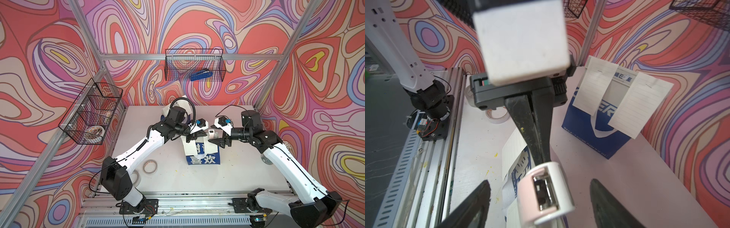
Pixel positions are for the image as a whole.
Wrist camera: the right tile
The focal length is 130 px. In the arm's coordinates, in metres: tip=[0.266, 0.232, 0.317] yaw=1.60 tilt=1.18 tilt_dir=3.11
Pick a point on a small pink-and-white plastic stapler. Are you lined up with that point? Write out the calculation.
Small pink-and-white plastic stapler: pixel (545, 193)
Spot straight below the gripper: (542, 186)
Error right in the image ≈ 0.001 m
Error up in the image ≈ -0.005 m
Image right, in the arm's axes = (cos(yaw), sin(yaw)) = (cos(1.60), sin(1.60)) = (-0.029, 1.000)
Image up, in the arm's axes = (-sin(yaw), cos(yaw)) = (-1.000, -0.029)
Move = error right · image right + error up · image up = 0.001 · (-0.029, 1.000) + (-0.005) · (-1.000, -0.029) = (0.005, 0.001) m
Target = tip + move = (0.266, 0.232) + (0.005, 0.001) = (0.271, 0.233) m
Length of the move = √(0.005² + 0.001²) = 0.005 m
Lined up (within 0.02 m)? 0.005 < 0.02, so yes
